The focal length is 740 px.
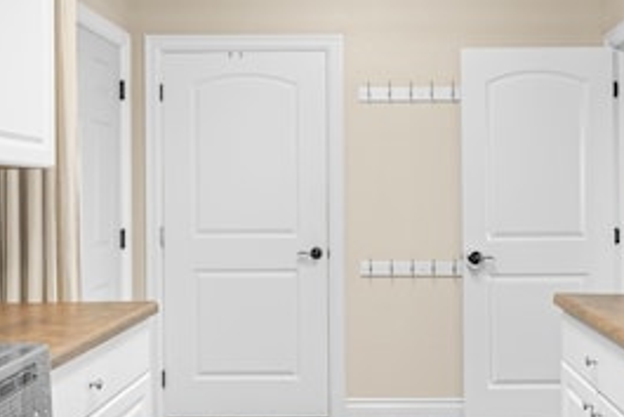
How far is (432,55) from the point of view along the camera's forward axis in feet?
13.0

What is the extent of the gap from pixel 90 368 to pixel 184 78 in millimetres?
2426

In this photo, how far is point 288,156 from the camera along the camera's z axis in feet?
13.3

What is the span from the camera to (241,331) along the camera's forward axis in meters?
4.09

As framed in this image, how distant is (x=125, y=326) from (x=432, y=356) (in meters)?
2.20

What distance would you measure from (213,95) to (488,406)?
2231 mm

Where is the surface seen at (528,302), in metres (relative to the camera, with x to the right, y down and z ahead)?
(1.16, 0.50, 3.83)

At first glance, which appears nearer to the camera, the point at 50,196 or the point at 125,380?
the point at 125,380

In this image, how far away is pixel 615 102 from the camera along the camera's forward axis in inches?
148

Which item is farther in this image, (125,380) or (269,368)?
(269,368)

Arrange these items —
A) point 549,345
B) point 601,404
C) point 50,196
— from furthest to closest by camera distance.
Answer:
1. point 549,345
2. point 50,196
3. point 601,404

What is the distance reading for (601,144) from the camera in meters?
3.77

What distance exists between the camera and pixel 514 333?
151 inches

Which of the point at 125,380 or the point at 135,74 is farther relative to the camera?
the point at 135,74

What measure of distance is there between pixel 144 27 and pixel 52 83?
171cm

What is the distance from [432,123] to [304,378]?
155 cm

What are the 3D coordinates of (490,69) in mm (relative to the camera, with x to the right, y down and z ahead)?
(952, -732, 3825)

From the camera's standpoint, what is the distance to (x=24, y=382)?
131cm

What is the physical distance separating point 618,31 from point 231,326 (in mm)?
2551

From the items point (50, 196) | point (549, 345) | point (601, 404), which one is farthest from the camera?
point (549, 345)

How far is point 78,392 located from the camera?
1885 millimetres

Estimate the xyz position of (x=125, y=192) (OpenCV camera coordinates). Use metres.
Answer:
(-0.98, -0.09, 4.09)

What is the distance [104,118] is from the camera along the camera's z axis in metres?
3.97
